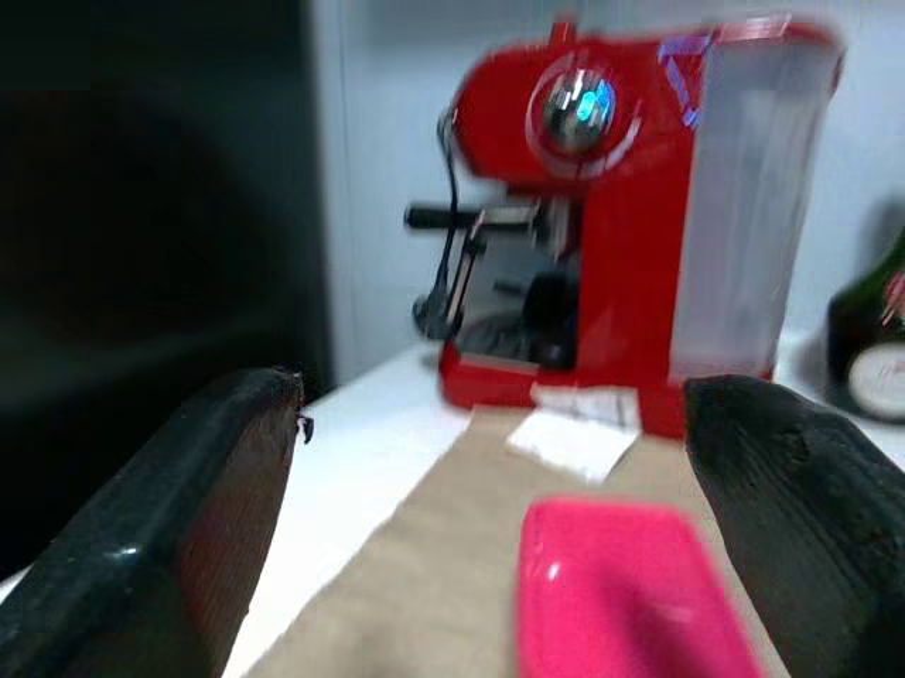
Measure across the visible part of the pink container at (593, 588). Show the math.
Real size ≈ 6.4 cm
Opposite edges: (516, 588), (723, 588)
Apparent size = 723 − 516 = 207 px
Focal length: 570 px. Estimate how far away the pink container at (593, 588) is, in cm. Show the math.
Depth = focal length × real size ÷ apparent size = 570 × 6.4 ÷ 207 = 17.6 cm
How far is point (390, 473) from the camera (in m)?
0.37
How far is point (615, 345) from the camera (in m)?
0.40
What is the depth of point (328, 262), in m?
0.74
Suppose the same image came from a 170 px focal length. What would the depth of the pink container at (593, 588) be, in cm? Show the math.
Depth = focal length × real size ÷ apparent size = 170 × 6.4 ÷ 207 = 5.3 cm
